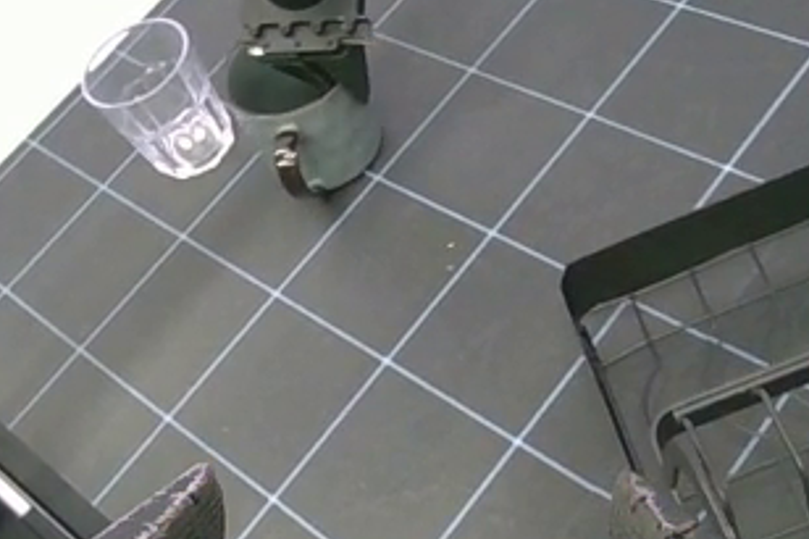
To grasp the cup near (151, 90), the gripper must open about 7.7 centimetres.
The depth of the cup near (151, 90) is 71.4 centimetres.
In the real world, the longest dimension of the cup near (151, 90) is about 12.8 centimetres.
